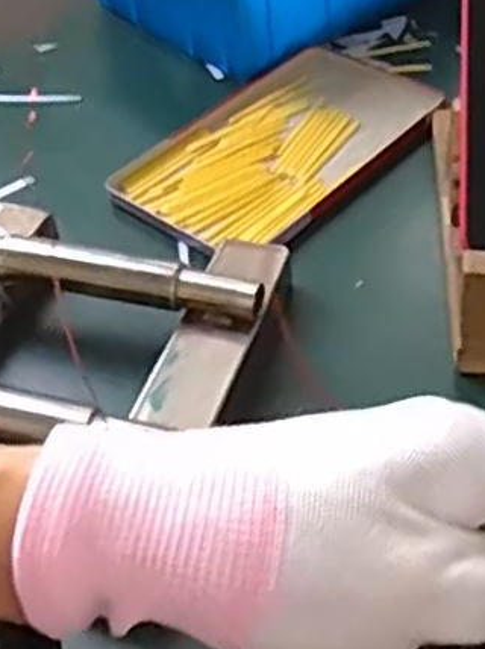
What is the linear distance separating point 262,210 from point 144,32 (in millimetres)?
255

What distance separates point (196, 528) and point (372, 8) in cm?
56.3

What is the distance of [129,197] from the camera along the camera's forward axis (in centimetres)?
58.2

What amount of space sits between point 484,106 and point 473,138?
1.9 centimetres

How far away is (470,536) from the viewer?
216 millimetres

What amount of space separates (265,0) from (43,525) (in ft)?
1.581

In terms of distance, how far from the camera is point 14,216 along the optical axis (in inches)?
20.95

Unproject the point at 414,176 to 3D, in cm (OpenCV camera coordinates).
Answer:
(10.8, -9.3, 60.0)

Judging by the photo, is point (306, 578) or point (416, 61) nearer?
point (306, 578)

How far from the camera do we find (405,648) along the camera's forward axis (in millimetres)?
213

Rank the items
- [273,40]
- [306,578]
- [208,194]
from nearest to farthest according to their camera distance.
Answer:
[306,578] < [208,194] < [273,40]

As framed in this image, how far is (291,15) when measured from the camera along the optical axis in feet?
2.110

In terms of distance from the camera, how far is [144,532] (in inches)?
8.31

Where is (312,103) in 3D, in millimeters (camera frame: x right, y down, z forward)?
(47, -147, 636)

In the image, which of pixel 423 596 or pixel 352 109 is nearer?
pixel 423 596

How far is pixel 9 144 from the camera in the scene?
685mm

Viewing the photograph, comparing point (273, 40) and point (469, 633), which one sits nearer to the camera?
point (469, 633)

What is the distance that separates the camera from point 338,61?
2.214 ft

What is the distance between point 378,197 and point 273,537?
15.76 inches

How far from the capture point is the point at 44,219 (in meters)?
0.536

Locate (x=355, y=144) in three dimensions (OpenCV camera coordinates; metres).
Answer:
(0.071, -0.113, 0.600)

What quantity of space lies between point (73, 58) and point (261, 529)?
1.928 ft

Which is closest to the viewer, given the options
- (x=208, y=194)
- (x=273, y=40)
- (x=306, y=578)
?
(x=306, y=578)
